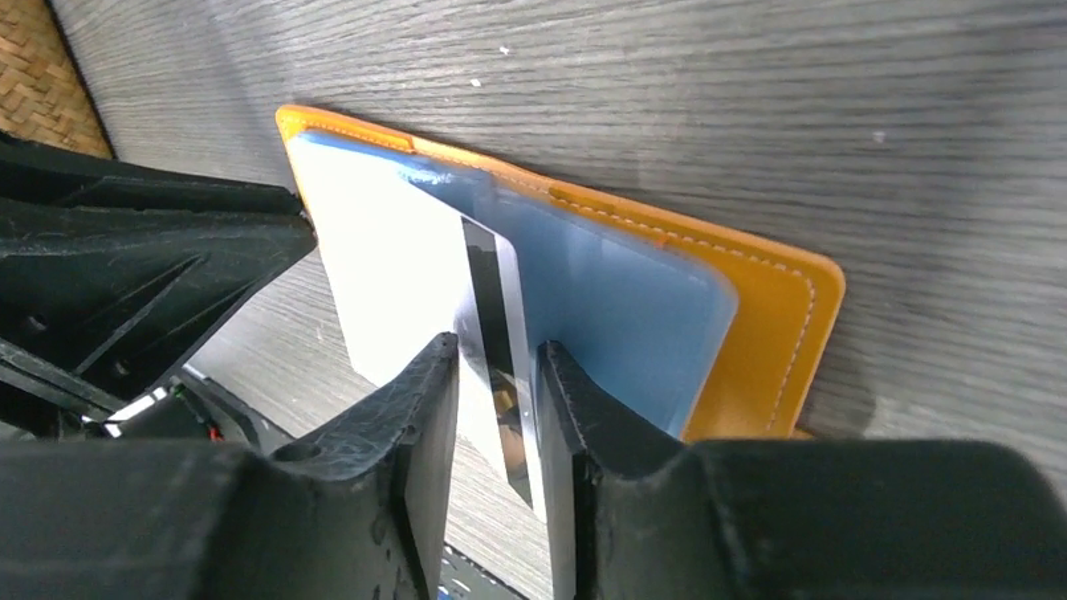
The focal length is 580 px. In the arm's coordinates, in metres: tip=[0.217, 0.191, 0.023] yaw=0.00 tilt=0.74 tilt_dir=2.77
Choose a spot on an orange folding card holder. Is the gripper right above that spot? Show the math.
Orange folding card holder: at (787, 281)
Where the gripper would land: (496, 349)
Error right in the image ≈ 0.059 m
Error up in the image ≈ 0.043 m
Image right, in the arm's axes = (cos(yaw), sin(yaw)) = (cos(0.00), sin(0.00)) = (1.000, 0.000)
Image up, in the arm's axes = (-sin(yaw), cos(yaw)) = (0.000, 1.000)
Move = error right × image right + error up × image up = 0.059 × (1.000, 0.000) + 0.043 × (0.000, 1.000) = (0.059, 0.043) m
New position = tip + move = (0.217, 0.191) + (0.059, 0.043) = (0.276, 0.234) m
Distance to move = √(0.059² + 0.043²) = 0.073 m
Lined up (within 0.02 m)? 0.073 ≥ 0.02, so no
